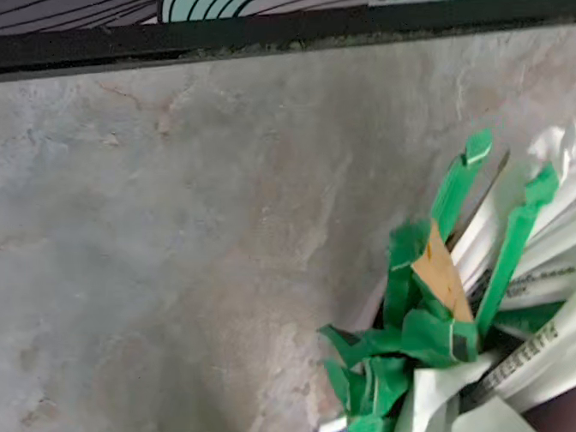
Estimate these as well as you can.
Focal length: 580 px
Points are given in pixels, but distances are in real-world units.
What's the length of the vector from the spot at <268, 141> to the spot at <568, 45>?
Answer:
approx. 23.6 cm
Distance, the spot at <393, 342> to the spot at <203, 162>?
Answer:
approx. 23.4 cm
how far apart the spot at <272, 224> and the spot at <12, 11>
Answer:
approx. 20.6 cm
